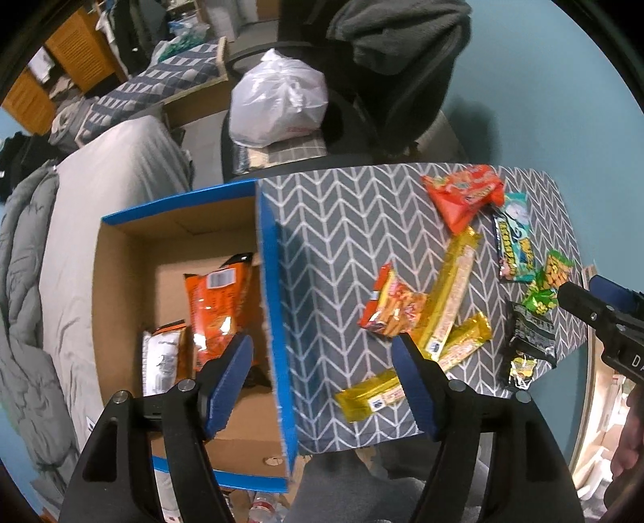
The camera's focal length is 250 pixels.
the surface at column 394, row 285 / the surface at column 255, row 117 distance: 47.9 cm
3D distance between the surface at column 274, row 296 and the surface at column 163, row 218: 16.5 cm
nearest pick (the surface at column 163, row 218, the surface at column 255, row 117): the surface at column 163, row 218
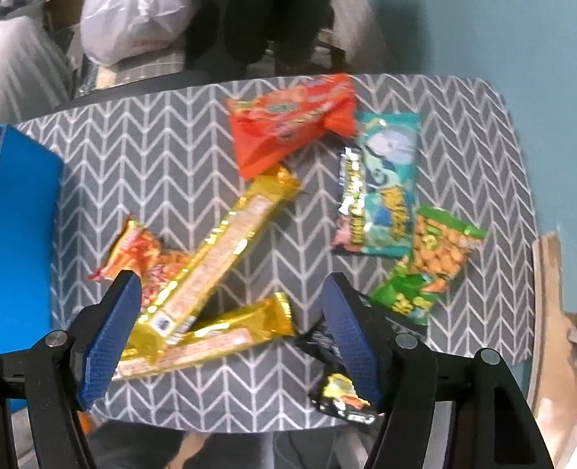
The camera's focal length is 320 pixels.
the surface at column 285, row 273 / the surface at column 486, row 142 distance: 30.6 cm
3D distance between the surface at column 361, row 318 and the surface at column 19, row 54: 125.7 cm
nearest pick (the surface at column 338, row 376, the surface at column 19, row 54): the surface at column 338, row 376
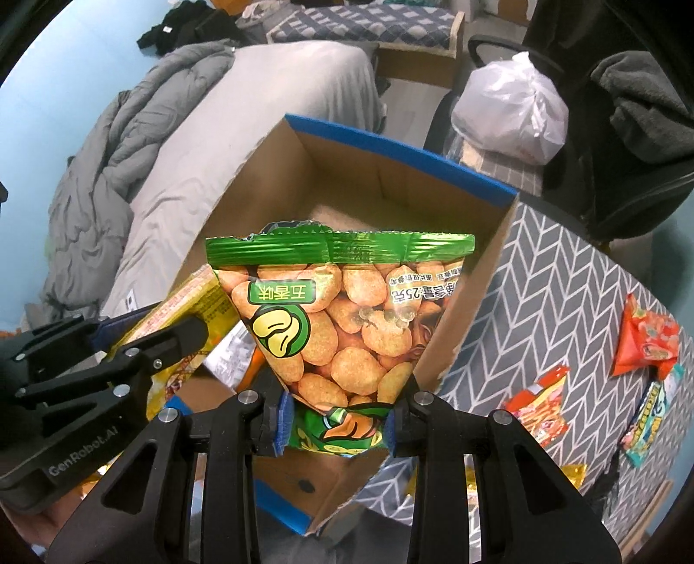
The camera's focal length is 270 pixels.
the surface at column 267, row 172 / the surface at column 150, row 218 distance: 82.9 cm
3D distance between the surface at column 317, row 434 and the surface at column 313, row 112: 88.9 cm
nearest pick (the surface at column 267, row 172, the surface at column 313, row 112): the surface at column 267, row 172
